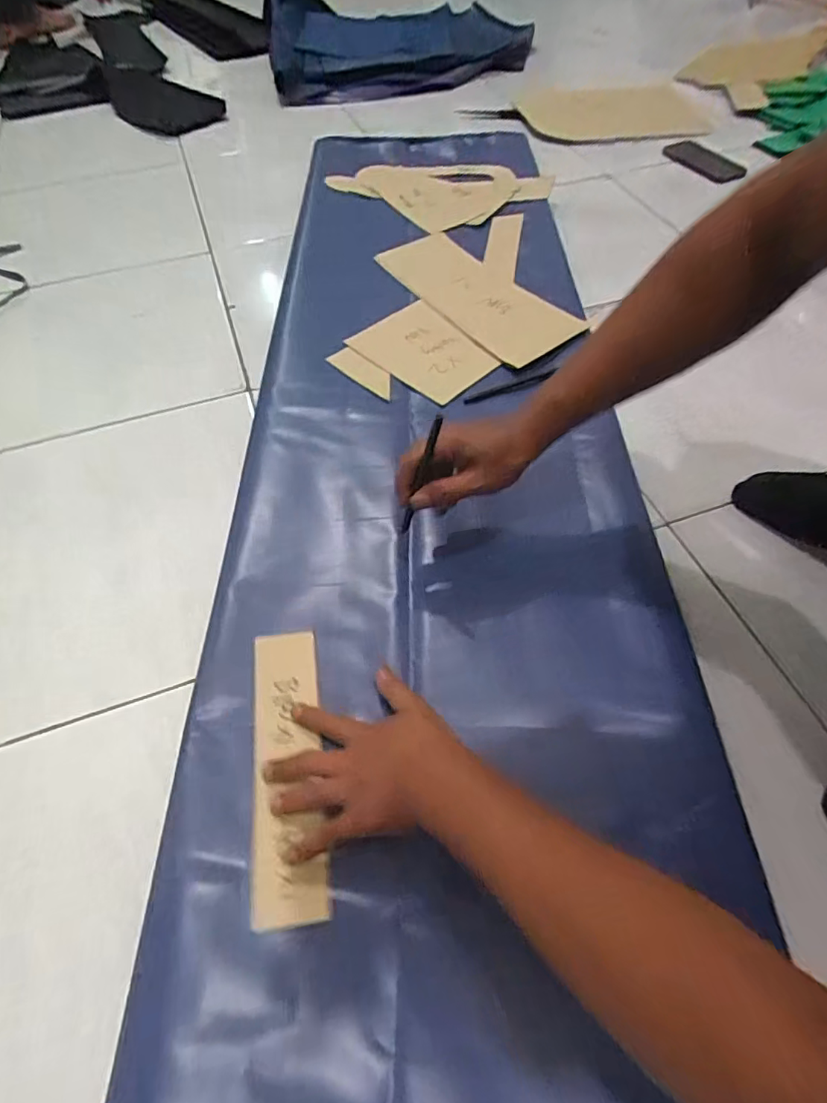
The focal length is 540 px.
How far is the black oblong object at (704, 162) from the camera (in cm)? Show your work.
Edges: (670, 144), (740, 180)
True size ~ 16.2 cm
Size in the image = sqrt((740 - 670)**2 + (180 - 144)**2) = 79 px
Distance = focal length * true size / size in the image = 540 * 16.2 / 79 = 110.7 cm
